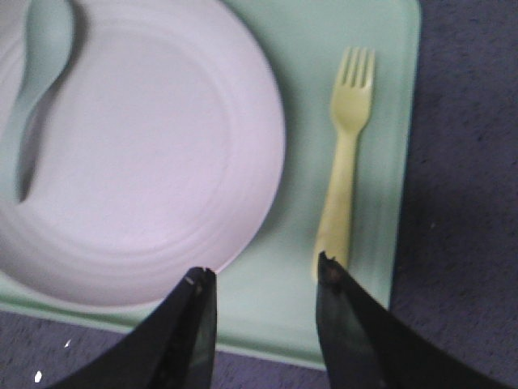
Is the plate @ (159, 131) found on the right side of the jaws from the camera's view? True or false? False.
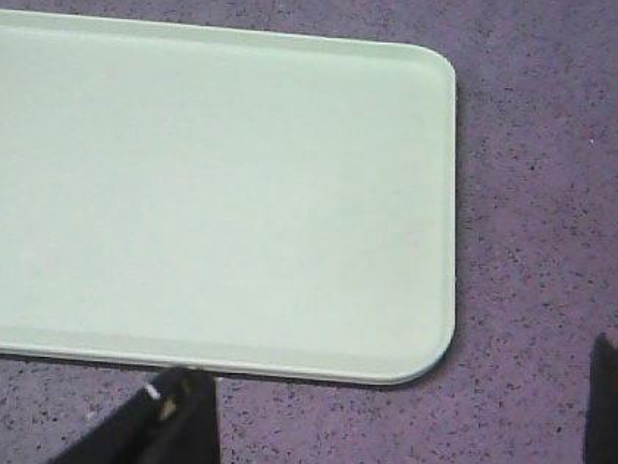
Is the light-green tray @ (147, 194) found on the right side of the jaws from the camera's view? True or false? False.
